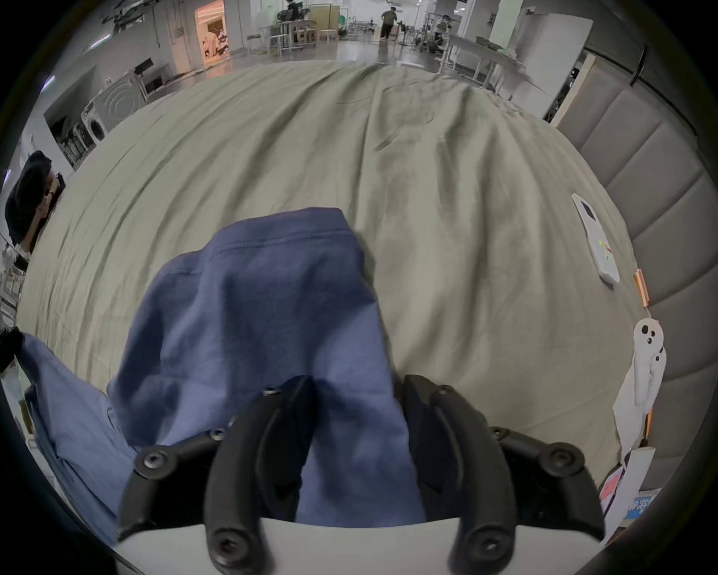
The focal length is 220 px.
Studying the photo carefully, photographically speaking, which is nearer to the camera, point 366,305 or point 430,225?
point 366,305

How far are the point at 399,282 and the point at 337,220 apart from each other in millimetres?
53

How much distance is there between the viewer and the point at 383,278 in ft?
0.407

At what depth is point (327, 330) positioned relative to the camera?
119mm

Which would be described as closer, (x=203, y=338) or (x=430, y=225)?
(x=203, y=338)

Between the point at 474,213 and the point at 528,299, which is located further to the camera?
the point at 474,213

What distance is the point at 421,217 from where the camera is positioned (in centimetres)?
14.2

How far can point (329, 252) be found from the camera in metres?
0.122

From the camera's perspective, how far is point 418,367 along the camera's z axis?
0.107 m

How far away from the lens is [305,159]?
159mm

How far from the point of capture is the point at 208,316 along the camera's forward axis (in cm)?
10.5

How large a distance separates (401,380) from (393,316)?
3.5 cm

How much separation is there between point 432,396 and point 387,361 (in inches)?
1.20

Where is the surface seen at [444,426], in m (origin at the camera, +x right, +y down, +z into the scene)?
(0.032, 0.052, 0.065)

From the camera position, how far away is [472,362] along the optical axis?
109 mm

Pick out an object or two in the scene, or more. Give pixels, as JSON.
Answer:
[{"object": "padded headboard", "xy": [644, 155]}]

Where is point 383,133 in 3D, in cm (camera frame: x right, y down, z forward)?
(2.5, -15.9, 18.4)

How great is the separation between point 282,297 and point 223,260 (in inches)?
1.73
